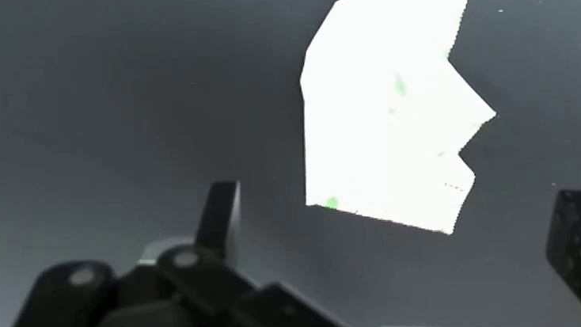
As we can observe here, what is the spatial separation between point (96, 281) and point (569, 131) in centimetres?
45.1

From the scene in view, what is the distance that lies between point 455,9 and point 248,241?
26.6 cm

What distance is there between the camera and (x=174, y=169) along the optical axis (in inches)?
19.75

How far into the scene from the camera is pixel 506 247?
0.524 metres

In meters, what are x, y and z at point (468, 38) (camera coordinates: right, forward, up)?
(0.135, 0.440, 0.096)

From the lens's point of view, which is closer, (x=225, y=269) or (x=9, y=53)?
(x=225, y=269)

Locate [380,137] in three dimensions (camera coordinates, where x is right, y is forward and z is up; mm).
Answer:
(74, 479, 22)

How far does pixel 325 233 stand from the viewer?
52.5 centimetres

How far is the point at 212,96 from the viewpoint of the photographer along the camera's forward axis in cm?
47.0

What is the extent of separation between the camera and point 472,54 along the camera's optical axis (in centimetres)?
44.5

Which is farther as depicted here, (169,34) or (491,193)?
(491,193)

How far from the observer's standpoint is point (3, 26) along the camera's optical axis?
45.0cm

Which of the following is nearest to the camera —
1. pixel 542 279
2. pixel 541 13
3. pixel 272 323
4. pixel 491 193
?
pixel 272 323

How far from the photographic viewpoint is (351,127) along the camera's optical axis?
0.477 m

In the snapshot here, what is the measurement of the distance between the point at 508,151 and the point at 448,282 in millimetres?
140

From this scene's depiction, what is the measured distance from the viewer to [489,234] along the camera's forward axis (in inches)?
20.42

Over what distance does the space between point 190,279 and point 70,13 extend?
391 mm

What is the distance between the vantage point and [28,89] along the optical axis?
1.554 ft

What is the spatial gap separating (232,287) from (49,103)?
1.389 feet

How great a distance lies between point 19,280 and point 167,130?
0.745 feet

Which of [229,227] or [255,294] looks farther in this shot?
[229,227]

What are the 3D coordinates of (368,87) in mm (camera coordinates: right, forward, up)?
(62, 460, 61)

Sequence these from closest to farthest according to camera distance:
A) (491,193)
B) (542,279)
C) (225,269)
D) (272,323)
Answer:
(272,323)
(225,269)
(491,193)
(542,279)
